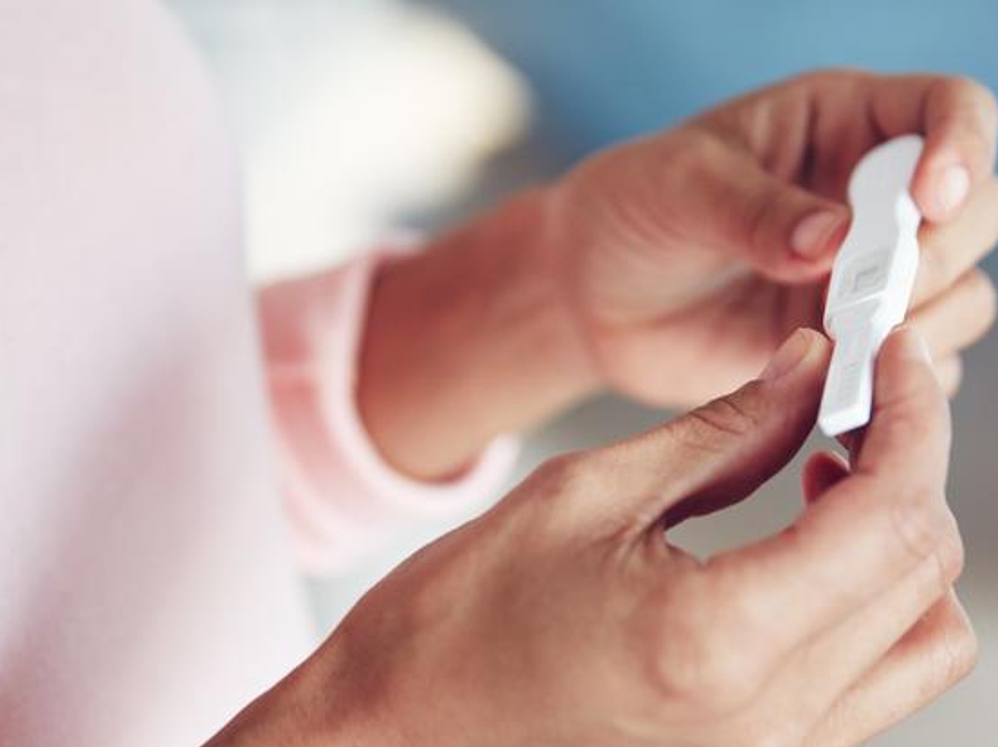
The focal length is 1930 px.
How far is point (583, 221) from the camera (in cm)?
73.0
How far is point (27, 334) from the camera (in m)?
0.547
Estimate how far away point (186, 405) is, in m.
0.626
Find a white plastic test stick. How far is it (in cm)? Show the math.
Location: (870, 280)
Opposite edges: (834, 435), (896, 139)
Span in pixels = sqrt((896 - 834)^2 + (435 - 139)^2) = 302 px
Actual span: about 9.0 cm
Distance = focal length * actual span / span in pixels = 1930 * 9.0 / 302 = 57.5 cm
